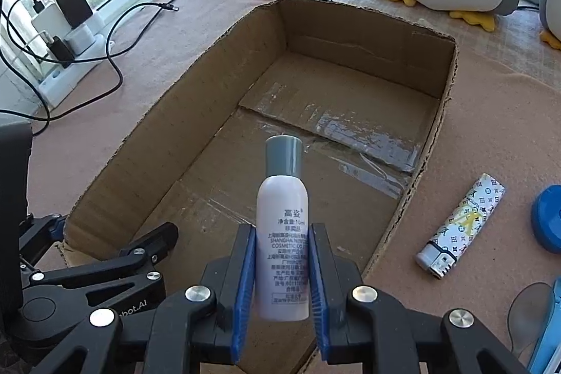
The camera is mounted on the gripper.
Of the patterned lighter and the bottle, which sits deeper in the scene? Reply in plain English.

That's the patterned lighter.

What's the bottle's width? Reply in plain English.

Close to 0.7 inches.

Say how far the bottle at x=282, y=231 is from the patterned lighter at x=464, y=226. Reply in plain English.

It comes to 5.3 inches.

